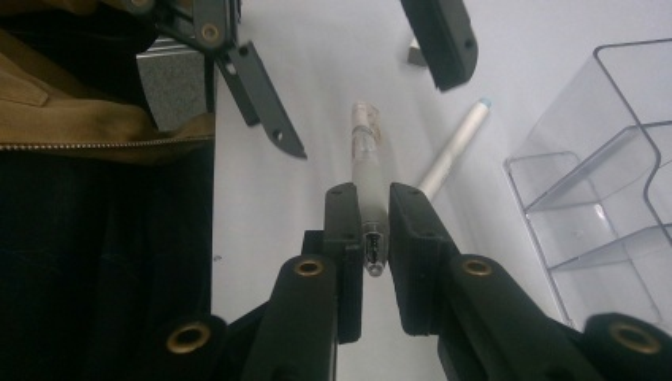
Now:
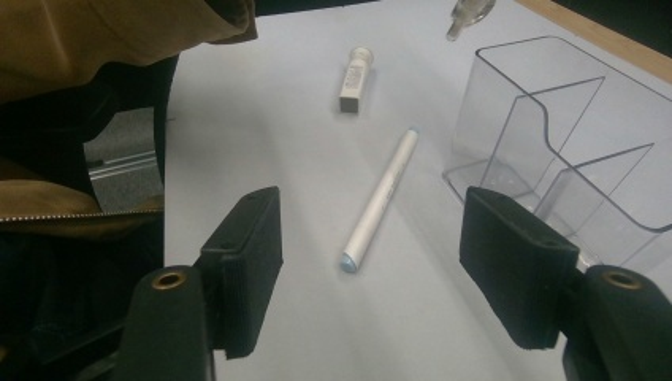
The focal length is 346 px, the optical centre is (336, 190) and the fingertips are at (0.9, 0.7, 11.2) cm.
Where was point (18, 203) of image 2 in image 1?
[79, 129]
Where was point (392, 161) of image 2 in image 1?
[454, 139]
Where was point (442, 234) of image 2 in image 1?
[489, 232]
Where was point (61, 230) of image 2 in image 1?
[118, 156]
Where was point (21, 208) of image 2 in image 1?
[82, 134]
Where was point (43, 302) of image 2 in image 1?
[107, 230]
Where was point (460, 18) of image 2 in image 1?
out of view
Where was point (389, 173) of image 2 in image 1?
[447, 153]
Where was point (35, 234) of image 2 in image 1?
[97, 159]
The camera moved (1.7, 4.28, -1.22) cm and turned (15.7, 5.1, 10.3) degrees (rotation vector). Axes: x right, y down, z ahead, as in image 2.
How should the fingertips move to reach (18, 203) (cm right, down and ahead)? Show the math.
Match in image 1: (79, 129)
Lens distortion: small
With the camera's turn undone = (79, 129) rotated by (-15.7, -5.1, -10.3) degrees = (27, 277)
Disparity in y = 277 - 203 = 74 px
Pixels from centre = 277 - 190 = 87 px
Depth = (focal length · move down - pixels from centre · move ahead) / disparity = (346 · 4.28 - 87 · (-1.22)) / 74 = (1480.88 - (-106.14)) / 74 = 1587.02 / 74 = 21.4 cm
Right of the camera ≈ -19.9 cm
Down from the camera ≈ 0.9 cm
From the fingertips = (right, down, depth) - fingertips = (-19.9, 0.9, 21.4) - (0.9, 0.7, 11.2) = (-20.8, 0.2, 10.2) cm
Between the fingers? no
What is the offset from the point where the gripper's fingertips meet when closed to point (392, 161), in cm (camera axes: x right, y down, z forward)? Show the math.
Match in image 1: (454, 139)
Lens distortion: small
With the camera's turn undone = (454, 139) rotated by (-15.7, -5.1, -10.3) degrees = (417, 217)
Disparity in y = 217 - 161 = 56 px
Pixels from centre = 217 - 190 = 27 px
Depth = (focal length · move down - pixels from centre · move ahead) / disparity = (346 · 4.28 - 27 · (-1.22)) / 56 = (1480.88 - (-32.94)) / 56 = 1513.82 / 56 = 27.0 cm
Right of the camera = (x - centre x) · depth / focal length = (392 - 336) · 27.0 / 346 = 4.4 cm
Down from the camera = (y - centre y) · depth / focal length = (161 - 190) · 27.0 / 346 = -2.3 cm
From the fingertips = (right, down, depth) - fingertips = (4.4, -2.3, 27.0) - (0.9, 0.7, 11.2) = (3.5, -3.0, 15.8) cm
Between the fingers? no
